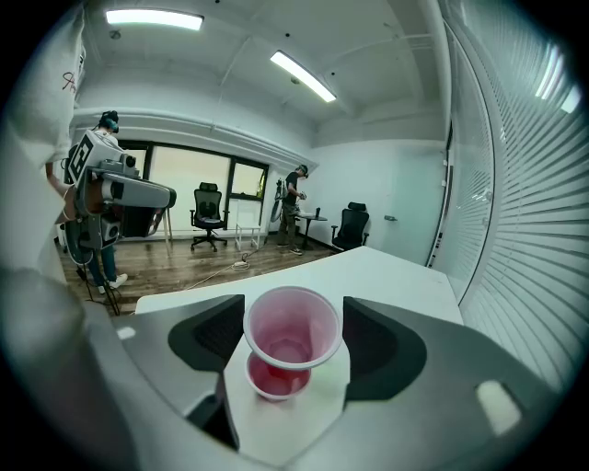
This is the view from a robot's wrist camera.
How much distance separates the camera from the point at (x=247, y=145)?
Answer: About 2.62 m.
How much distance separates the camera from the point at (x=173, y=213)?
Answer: About 2.43 m.
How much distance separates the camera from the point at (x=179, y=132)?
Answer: About 1.80 m.
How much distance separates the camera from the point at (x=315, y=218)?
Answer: About 2.90 m.
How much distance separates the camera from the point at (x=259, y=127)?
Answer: About 2.69 m.
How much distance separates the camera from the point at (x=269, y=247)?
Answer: About 2.90 m.
